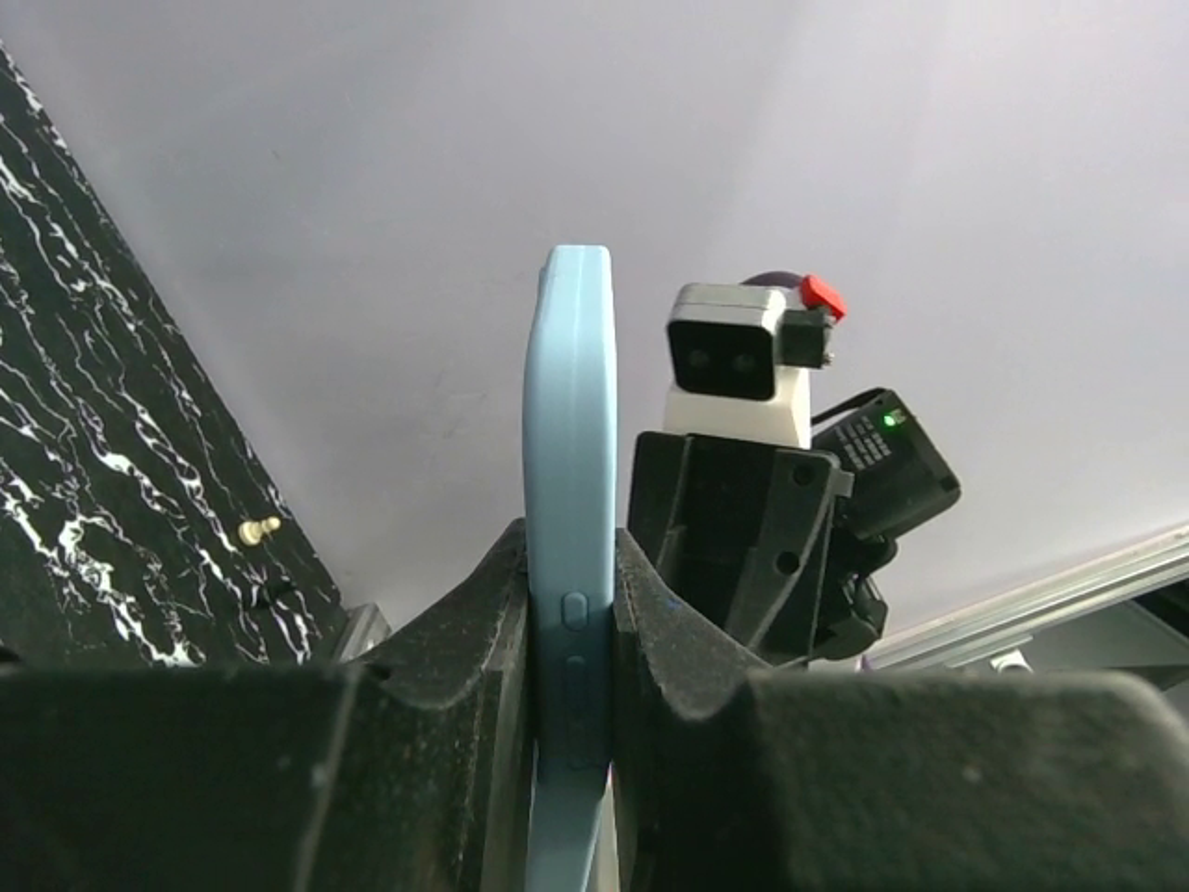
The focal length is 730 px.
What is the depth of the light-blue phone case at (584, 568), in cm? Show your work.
Actual size ≈ 1.1 cm
Opposite edges: (530, 568), (614, 568)
Size in the image = 614 - 530 = 84 px
Distance = focal length · actual size / size in the image = 730 · 1.1 / 84 = 9.6 cm
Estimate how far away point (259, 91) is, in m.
0.632
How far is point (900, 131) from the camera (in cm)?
62.9
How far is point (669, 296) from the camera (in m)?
0.684
